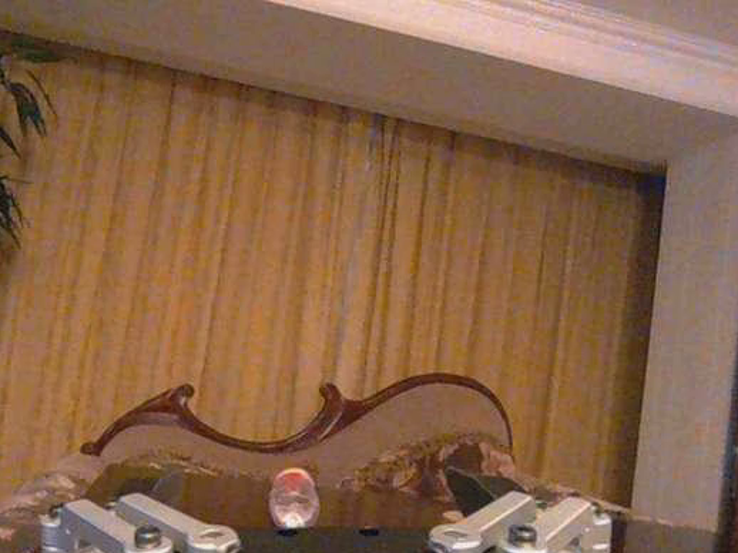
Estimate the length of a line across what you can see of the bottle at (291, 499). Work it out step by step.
Real size ≈ 7.0 cm
Opposite edges: (268, 499), (319, 499)
Size in pixels = 319 - 268 = 51 px
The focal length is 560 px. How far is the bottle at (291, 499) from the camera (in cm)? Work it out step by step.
Distance = focal length · real size / size in pixels = 560 · 7.0 / 51 = 76.9 cm
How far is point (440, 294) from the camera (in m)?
2.88
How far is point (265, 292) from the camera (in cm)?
271.1
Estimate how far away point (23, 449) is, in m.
2.53
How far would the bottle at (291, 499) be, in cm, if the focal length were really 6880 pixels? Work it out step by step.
Distance = focal length · real size / size in pixels = 6880 · 7.0 / 51 = 944.3 cm
